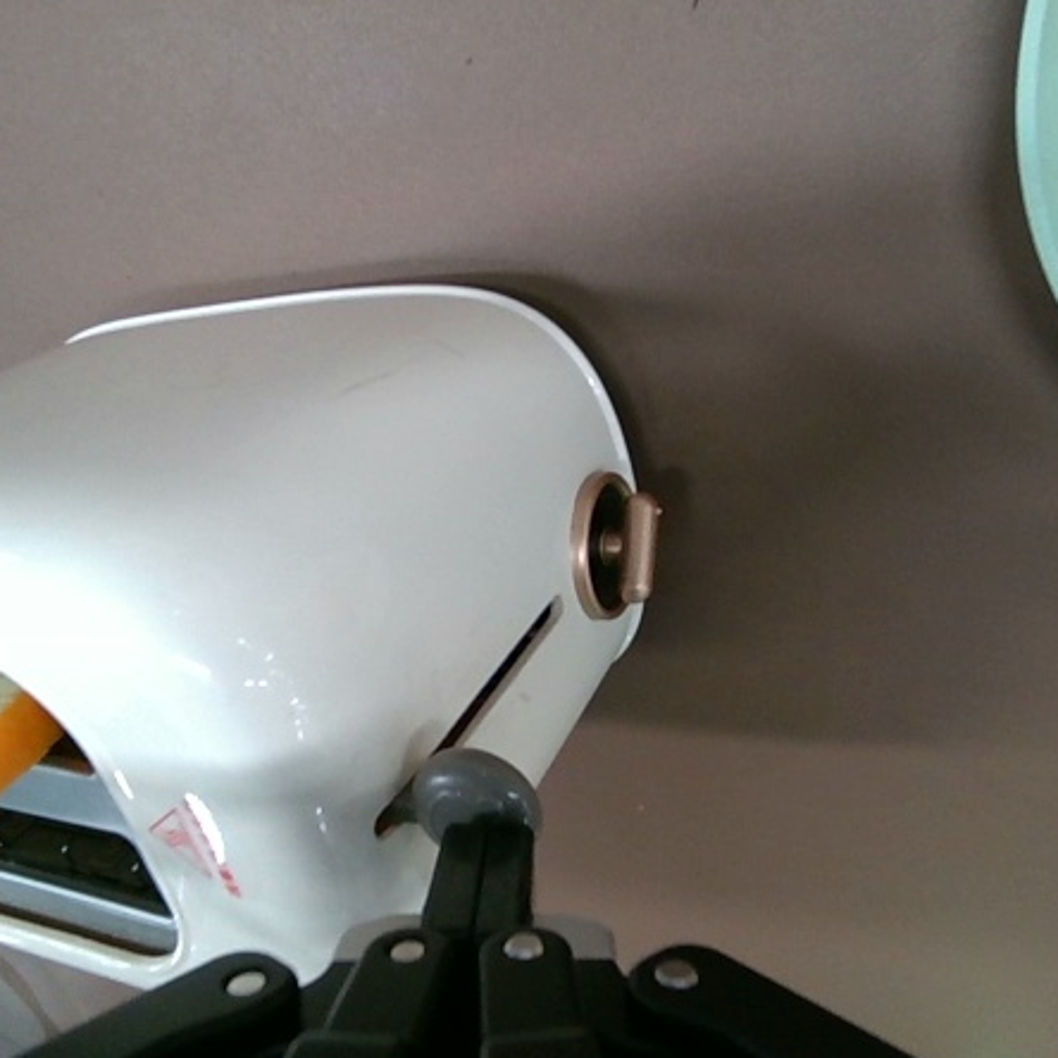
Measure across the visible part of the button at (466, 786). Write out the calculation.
True span ≈ 1.3 cm
Endpoints: (462, 748), (471, 824)
Span in the image = √((471 − 462)² + (824 − 748)²) = 77 px
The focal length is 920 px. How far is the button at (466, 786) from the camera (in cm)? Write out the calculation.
Distance from the camera = focal length × true span ÷ span in the image = 920 × 1.3 ÷ 77 = 15.5 cm
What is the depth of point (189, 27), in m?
0.265
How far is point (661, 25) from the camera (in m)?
0.216
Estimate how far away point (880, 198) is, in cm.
21.6
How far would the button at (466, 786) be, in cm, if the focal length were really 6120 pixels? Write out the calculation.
Distance from the camera = focal length × true span ÷ span in the image = 6120 × 1.3 ÷ 77 = 103.3 cm
